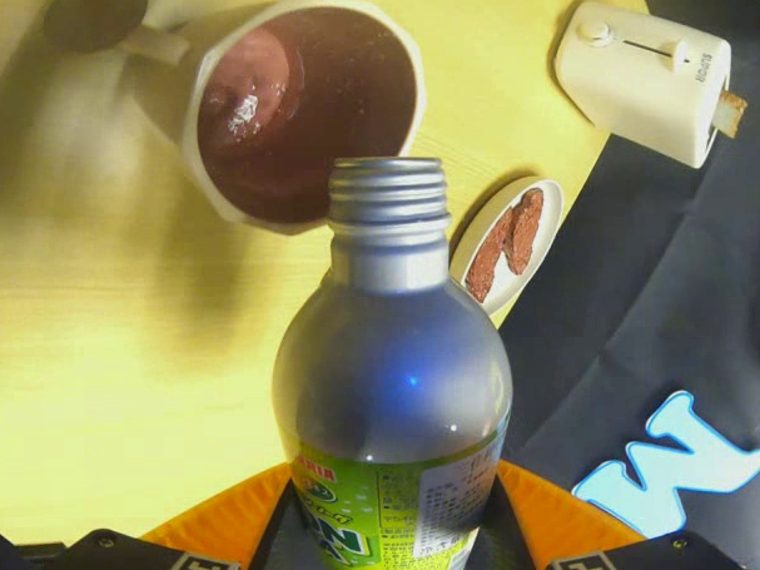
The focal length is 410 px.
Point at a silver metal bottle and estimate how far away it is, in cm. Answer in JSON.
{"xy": [392, 376], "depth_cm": 8.4}
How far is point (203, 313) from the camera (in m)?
0.26
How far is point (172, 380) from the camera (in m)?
0.27
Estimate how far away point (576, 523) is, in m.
0.09
